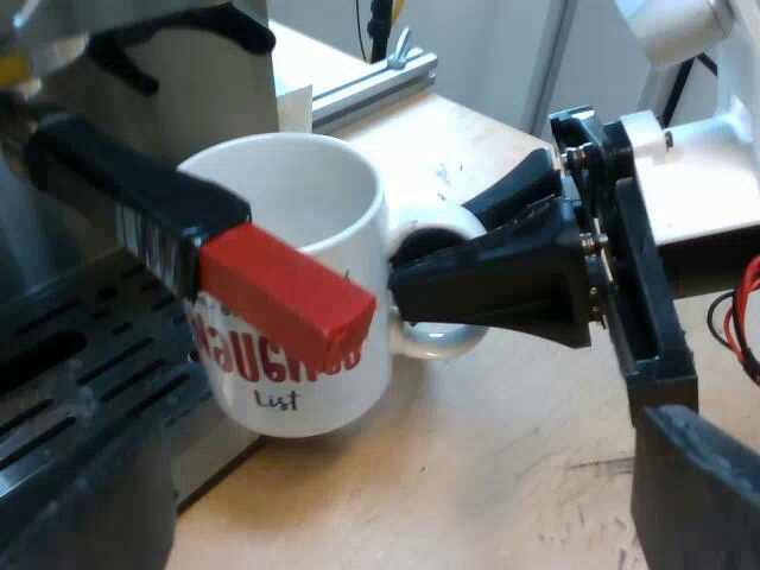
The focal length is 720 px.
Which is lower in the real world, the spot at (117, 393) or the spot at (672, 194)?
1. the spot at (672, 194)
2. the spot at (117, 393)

2.

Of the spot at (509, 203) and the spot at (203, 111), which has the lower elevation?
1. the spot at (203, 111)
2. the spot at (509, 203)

1.

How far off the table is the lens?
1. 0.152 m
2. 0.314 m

2.

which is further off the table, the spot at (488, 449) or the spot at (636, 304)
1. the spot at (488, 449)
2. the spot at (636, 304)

2.

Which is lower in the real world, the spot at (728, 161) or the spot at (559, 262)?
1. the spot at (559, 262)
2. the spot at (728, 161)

1.

